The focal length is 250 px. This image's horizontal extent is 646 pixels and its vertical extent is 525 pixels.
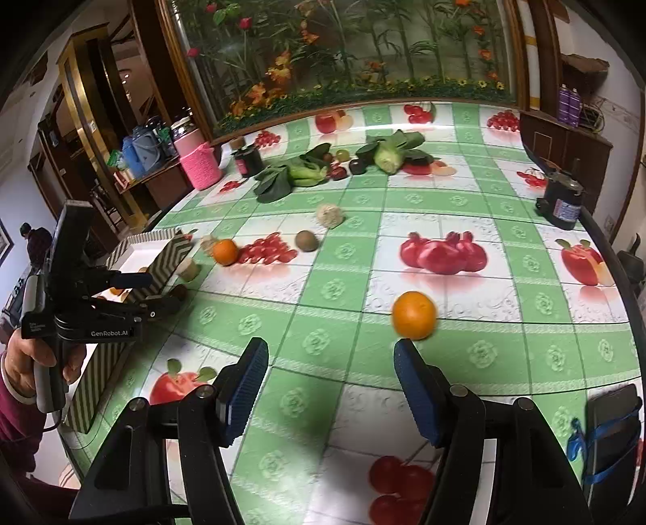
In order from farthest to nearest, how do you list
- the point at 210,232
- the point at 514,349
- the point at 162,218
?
the point at 162,218, the point at 210,232, the point at 514,349

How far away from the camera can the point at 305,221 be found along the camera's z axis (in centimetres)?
30.3

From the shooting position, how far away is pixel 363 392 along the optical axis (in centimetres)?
15.2

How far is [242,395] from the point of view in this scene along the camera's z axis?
78 millimetres

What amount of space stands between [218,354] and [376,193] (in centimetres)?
27.0

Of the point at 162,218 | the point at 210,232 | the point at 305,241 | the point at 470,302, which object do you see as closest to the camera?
the point at 470,302

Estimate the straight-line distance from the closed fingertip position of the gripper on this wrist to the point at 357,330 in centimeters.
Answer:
6.2

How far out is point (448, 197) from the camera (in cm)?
28.1

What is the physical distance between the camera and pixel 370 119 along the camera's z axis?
455mm

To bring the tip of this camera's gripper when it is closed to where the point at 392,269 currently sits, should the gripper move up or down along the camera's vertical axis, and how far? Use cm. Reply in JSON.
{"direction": "up", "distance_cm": 4.5}

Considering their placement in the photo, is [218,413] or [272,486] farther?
[272,486]

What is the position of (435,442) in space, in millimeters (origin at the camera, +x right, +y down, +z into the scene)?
(33, 52, 60)

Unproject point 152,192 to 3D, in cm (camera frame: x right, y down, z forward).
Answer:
(-128.1, -61.6, 138.1)

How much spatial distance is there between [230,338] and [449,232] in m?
0.240

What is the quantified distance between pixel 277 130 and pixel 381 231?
0.463 meters

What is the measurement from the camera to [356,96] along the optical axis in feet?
3.266

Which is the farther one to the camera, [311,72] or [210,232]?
[311,72]

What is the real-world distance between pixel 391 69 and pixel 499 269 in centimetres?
122.4

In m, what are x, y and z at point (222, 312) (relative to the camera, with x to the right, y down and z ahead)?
(-0.107, 0.035, 0.230)

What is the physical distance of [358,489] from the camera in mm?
107

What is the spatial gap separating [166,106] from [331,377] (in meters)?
1.804

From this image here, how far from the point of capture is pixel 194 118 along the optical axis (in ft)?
3.644

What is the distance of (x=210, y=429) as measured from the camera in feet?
0.194

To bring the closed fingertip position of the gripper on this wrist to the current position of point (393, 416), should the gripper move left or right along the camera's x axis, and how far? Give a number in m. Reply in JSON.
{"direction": "right", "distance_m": 0.039}

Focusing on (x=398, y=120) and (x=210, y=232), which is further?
(x=398, y=120)

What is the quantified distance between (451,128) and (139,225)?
8.155ft

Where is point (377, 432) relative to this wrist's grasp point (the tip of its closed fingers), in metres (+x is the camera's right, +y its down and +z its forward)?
(0.029, 0.059, 0.001)
